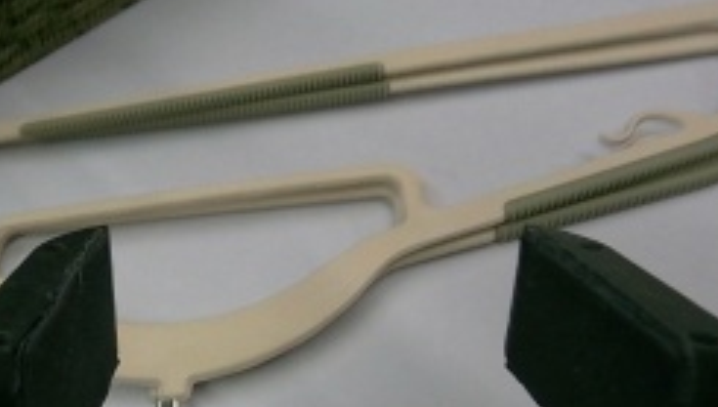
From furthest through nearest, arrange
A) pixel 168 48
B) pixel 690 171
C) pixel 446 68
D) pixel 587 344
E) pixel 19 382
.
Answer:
pixel 168 48 > pixel 446 68 > pixel 690 171 > pixel 587 344 > pixel 19 382

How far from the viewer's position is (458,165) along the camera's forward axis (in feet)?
0.748

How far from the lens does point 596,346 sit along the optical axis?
0.087m

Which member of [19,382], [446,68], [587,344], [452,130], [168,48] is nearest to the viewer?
[19,382]

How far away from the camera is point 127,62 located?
29.0cm

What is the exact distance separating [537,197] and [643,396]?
0.131m

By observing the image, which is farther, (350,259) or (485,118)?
(485,118)

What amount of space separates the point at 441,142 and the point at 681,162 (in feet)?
0.240

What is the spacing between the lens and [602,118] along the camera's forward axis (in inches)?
9.32

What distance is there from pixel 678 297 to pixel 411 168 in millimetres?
145

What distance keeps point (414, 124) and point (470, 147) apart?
0.023m

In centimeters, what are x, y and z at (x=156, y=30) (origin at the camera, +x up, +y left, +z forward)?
(8.6, 10.0, 30.6)

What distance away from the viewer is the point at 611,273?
0.091m

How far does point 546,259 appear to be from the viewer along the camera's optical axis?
98mm

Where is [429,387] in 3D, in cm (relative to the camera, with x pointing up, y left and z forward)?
(-4.9, -1.8, 17.3)

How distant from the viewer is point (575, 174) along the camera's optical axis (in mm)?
211

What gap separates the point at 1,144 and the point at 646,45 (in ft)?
0.858

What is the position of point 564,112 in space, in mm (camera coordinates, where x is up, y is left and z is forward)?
(32, -71, 240)

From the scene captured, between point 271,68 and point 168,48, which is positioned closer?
point 271,68

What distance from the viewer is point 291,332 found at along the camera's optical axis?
0.183 metres

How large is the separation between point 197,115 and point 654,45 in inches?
6.87

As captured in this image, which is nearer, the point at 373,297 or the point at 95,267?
the point at 95,267

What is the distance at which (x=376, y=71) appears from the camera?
0.838 feet
